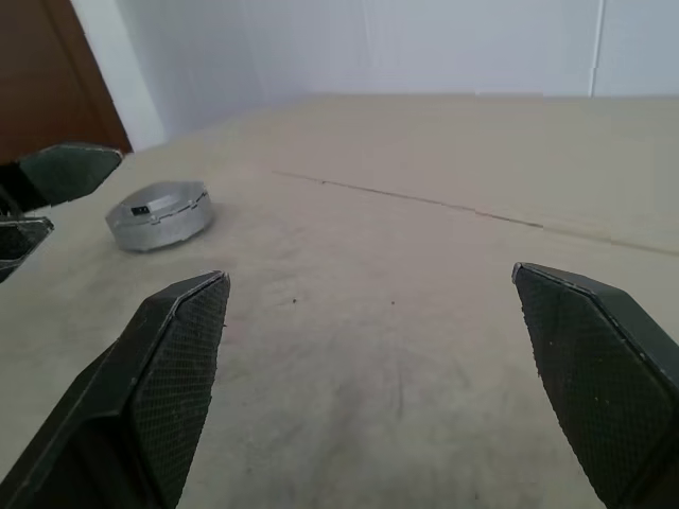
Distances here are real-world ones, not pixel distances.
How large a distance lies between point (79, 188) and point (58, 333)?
11.7 cm

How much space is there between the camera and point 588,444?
0.239 feet

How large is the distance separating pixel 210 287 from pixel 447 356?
0.14m

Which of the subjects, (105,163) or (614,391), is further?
(105,163)

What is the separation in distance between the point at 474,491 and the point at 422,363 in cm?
6.1

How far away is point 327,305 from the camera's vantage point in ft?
0.81

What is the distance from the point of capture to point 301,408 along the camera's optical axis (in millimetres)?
189

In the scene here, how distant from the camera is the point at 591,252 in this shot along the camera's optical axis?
24.4 cm

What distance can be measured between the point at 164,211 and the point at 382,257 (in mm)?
190

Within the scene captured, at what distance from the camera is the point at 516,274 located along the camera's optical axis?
100 millimetres

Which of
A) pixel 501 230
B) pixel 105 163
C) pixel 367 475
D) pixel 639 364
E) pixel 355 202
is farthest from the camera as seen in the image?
pixel 355 202

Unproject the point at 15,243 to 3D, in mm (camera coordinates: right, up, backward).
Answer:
(-131, 4, -170)

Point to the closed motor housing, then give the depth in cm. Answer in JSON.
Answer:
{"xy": [160, 214], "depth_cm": 34.8}

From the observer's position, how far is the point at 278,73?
919mm

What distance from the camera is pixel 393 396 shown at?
0.610ft

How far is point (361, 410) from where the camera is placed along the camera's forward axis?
183 mm

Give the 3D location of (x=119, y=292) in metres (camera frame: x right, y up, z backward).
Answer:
(-0.157, -0.028, -0.305)

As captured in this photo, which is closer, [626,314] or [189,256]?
[626,314]
